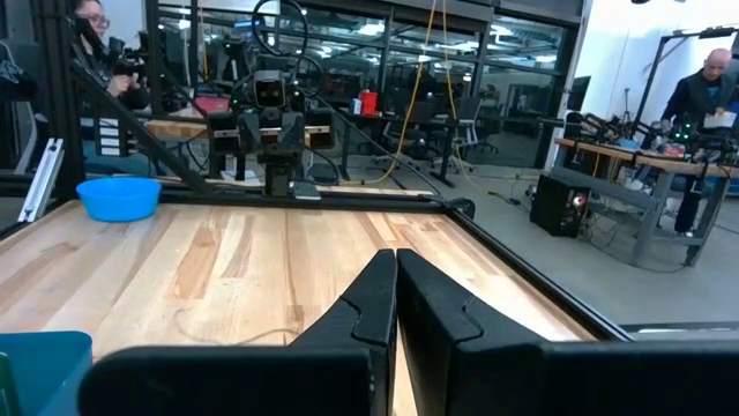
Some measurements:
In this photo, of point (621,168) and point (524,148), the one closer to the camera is point (621,168).
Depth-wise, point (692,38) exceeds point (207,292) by 352 cm.
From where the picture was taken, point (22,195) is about 64 cm away.
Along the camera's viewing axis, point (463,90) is 475 cm out.
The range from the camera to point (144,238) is 55 cm.
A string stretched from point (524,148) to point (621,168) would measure 220 cm.
